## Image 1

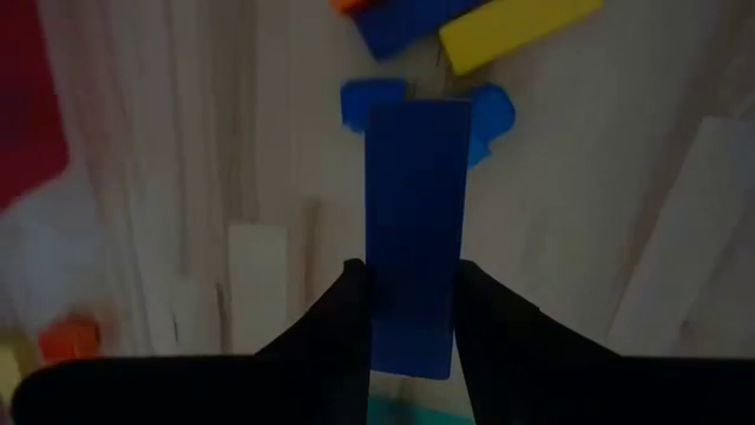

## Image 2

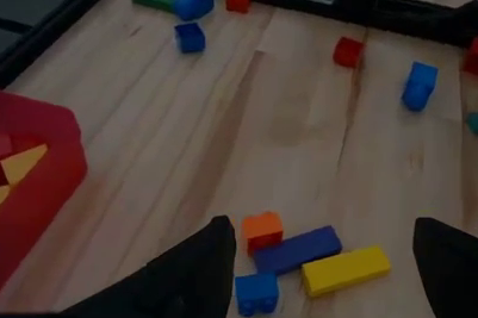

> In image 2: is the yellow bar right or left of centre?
right
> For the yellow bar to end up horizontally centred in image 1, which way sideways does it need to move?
left
